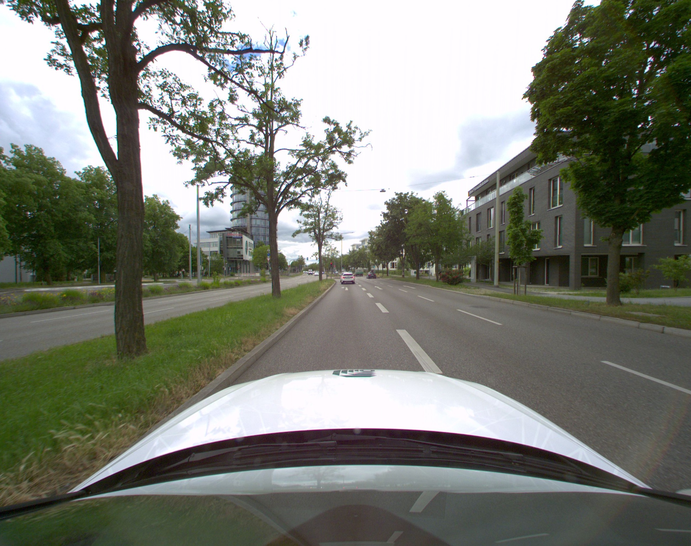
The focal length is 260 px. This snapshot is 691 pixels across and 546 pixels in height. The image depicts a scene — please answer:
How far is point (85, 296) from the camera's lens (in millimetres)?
15286

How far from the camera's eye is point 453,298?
1421 centimetres

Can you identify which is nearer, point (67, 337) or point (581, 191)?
point (67, 337)

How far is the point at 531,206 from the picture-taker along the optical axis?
25692 mm

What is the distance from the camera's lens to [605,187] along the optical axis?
916 cm

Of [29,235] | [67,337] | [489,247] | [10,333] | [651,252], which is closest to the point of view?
[67,337]

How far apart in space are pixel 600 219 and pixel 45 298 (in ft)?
81.0

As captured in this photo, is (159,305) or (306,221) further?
(306,221)

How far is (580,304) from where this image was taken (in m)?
9.55

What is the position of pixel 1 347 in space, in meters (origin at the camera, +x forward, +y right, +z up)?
(5.99, -8.08, -1.74)

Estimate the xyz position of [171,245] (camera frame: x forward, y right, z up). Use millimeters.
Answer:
(41797, -28963, 4077)

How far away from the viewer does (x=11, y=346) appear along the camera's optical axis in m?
6.09

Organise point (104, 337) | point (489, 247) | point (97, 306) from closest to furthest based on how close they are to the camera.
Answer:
1. point (104, 337)
2. point (97, 306)
3. point (489, 247)

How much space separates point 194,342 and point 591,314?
10.6 metres

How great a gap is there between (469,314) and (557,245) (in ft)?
63.1

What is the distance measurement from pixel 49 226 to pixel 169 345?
37.3 metres

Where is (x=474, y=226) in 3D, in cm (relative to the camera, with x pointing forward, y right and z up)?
(3917, 1874, 673)

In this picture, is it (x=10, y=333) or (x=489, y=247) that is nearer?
(x=10, y=333)

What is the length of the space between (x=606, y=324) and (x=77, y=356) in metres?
11.8

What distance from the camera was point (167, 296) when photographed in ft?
67.0

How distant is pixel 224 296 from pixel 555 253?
27667mm

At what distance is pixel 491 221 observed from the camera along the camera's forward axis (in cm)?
3451

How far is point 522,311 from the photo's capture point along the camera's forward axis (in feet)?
31.1
